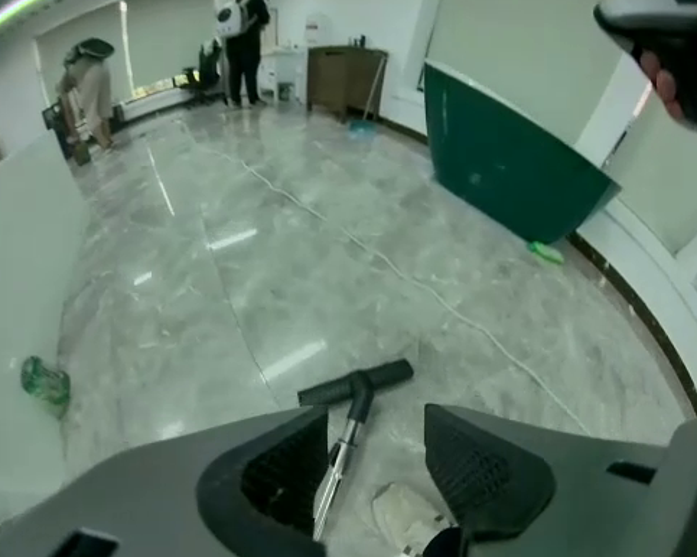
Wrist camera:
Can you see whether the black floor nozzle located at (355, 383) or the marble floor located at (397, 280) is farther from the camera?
the marble floor

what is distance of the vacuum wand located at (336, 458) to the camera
32.6 centimeters

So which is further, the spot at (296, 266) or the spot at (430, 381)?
the spot at (296, 266)

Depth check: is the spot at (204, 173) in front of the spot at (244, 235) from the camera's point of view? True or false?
false

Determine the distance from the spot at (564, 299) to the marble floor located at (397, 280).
82.3 centimeters

